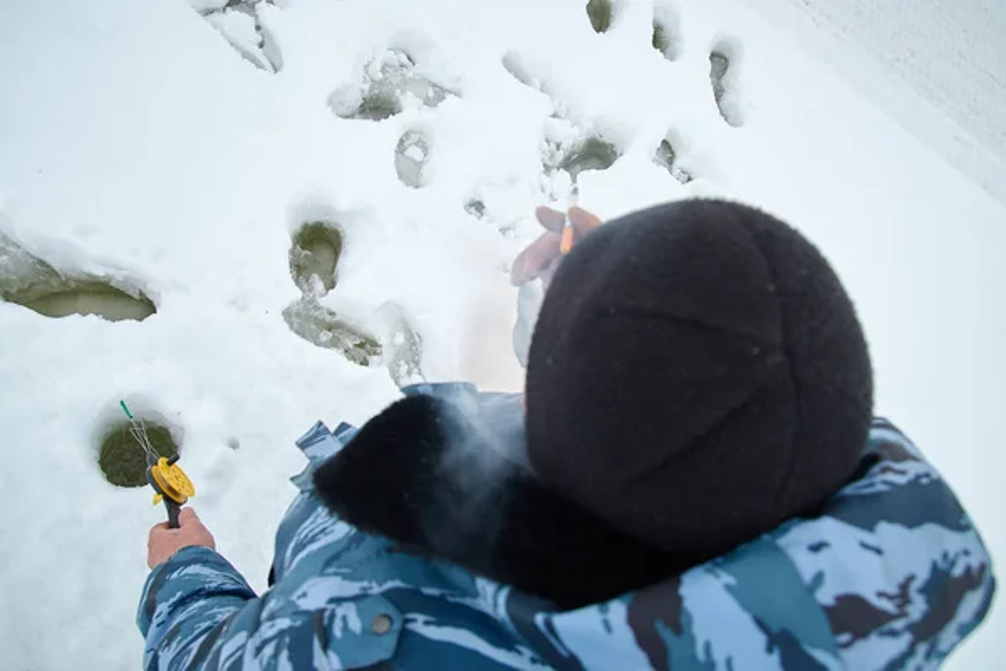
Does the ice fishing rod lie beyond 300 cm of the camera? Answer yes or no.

no

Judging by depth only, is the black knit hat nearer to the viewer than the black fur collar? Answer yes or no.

yes

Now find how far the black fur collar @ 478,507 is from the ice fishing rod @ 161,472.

57.8 cm

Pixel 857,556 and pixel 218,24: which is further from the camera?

pixel 218,24

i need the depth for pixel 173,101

158.3 cm

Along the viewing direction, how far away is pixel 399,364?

151.7 cm

